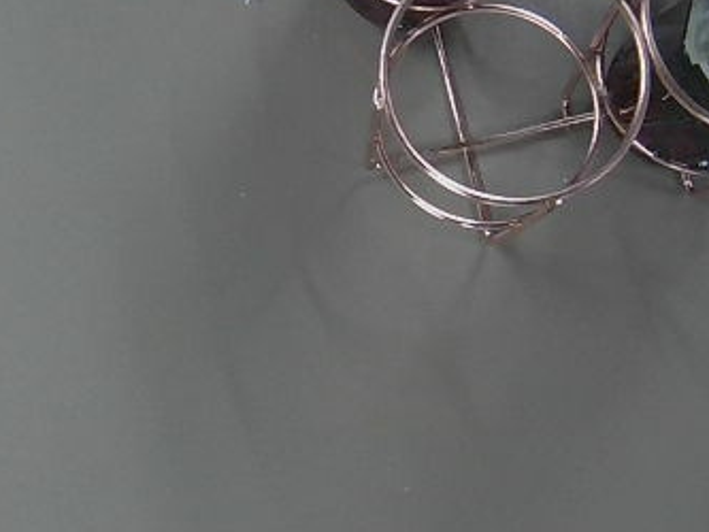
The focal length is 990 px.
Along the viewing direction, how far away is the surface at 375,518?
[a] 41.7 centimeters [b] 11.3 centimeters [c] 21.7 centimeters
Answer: a
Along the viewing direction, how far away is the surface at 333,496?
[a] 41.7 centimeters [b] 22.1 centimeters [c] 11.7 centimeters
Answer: a
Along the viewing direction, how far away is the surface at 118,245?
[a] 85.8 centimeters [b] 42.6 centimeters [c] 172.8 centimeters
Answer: b
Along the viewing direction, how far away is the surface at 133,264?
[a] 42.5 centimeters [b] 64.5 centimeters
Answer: a
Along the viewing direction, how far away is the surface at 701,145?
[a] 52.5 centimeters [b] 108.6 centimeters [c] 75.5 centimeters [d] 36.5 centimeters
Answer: d
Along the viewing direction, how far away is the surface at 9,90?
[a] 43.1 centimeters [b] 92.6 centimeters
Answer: a
